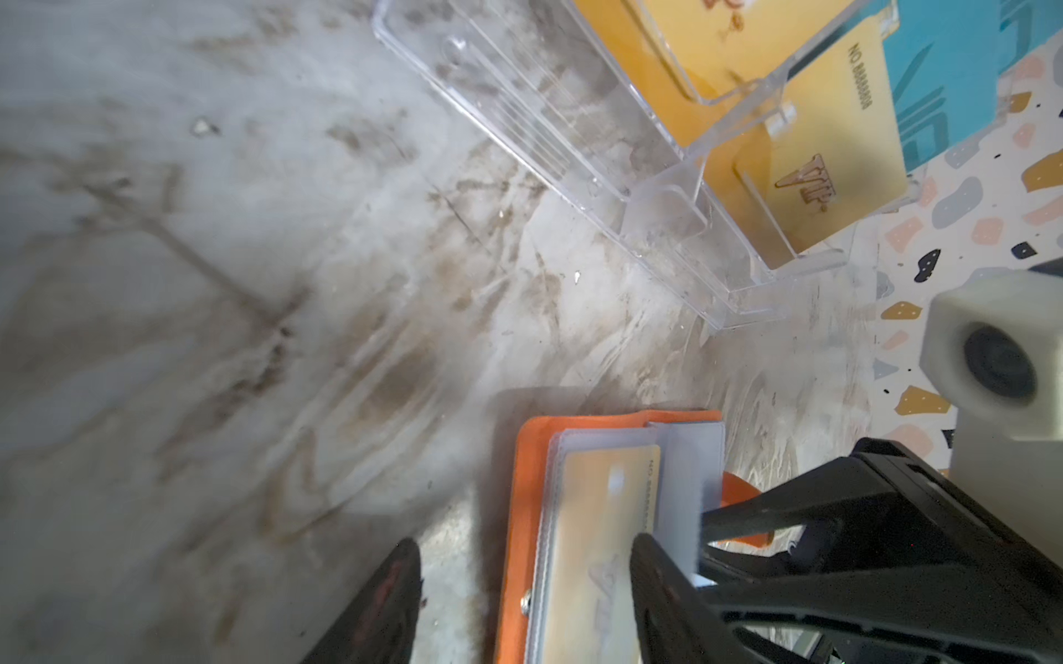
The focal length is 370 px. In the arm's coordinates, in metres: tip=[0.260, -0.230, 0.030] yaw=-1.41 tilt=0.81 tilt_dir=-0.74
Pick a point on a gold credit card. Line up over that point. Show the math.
Gold credit card: at (607, 501)
Spot straight below the gripper: (474, 533)
Error right in the image ≈ 0.038 m
Error up in the image ≈ 0.005 m
Image right, in the arm's axes = (cos(yaw), sin(yaw)) = (cos(-1.41), sin(-1.41)) = (0.160, -0.987)
Image up, in the arm's axes = (-sin(yaw), cos(yaw)) = (0.987, 0.160)
Move = error right * image right + error up * image up = 0.038 * (0.160, -0.987) + 0.005 * (0.987, 0.160) = (0.011, -0.037) m
New position = tip + move = (0.260, -0.230) + (0.011, -0.037) = (0.271, -0.267) m
Length of the move = sqrt(0.011^2 + (-0.037)^2) = 0.039 m
Lined up before the move (within 0.02 m)? 0.039 >= 0.02, so no
